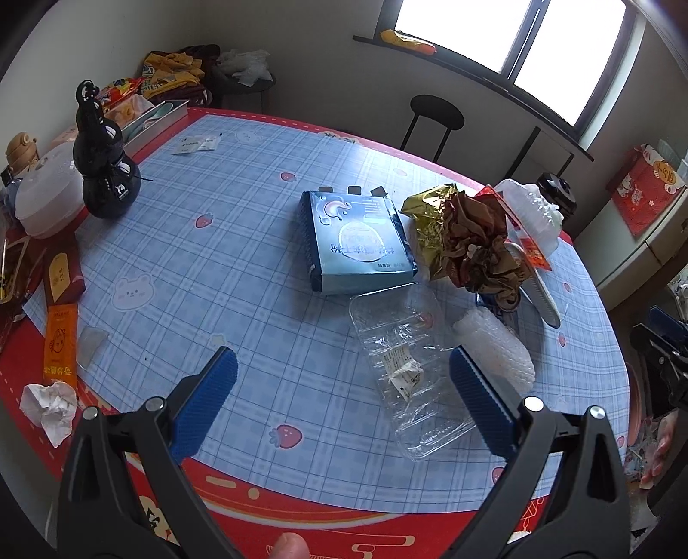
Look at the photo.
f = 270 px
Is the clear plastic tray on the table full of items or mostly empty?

The clear plastic tray is mostly empty.

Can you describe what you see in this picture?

Your two gripper fingers with blue pads reach over a table with a checked cloth, where packaging, crumpled wrapping and other odds and ends are scattered in a room with a bright window.

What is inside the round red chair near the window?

The chair near the window is black, not red, and nothing can be seen on its seat.

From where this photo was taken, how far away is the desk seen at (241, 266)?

Roughly 302 mm.

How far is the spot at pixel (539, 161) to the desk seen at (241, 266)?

Roughly 1671 mm.

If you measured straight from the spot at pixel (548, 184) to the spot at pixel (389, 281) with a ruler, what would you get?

Roughly 1274 mm.

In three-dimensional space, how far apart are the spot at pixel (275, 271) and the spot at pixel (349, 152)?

Roughly 324 mm.

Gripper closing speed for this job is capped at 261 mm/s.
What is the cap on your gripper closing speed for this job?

My gripper closing speed is capped at 261 mm/s.

